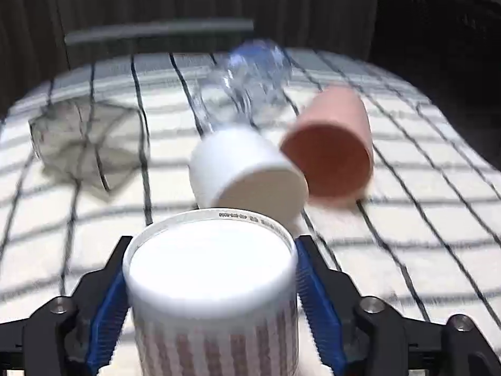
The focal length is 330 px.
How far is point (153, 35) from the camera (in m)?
0.938
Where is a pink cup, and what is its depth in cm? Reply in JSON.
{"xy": [329, 141], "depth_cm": 23.8}
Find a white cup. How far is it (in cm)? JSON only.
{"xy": [238, 169], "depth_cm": 18.5}
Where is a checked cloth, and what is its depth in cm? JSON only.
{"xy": [438, 239], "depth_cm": 21.3}
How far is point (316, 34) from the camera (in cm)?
97.9
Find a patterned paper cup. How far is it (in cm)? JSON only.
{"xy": [208, 277], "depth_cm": 9.0}
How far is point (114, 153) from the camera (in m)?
0.307
